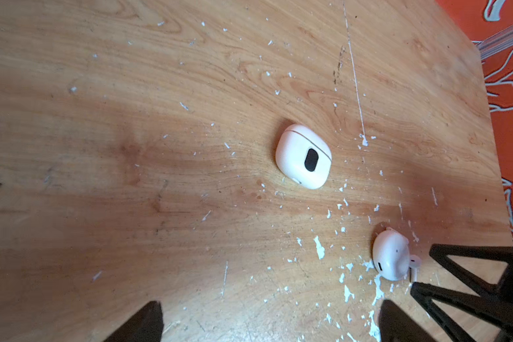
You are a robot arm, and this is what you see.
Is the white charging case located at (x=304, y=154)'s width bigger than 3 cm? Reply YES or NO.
YES
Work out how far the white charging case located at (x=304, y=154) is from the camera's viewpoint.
About 185 mm from the camera.
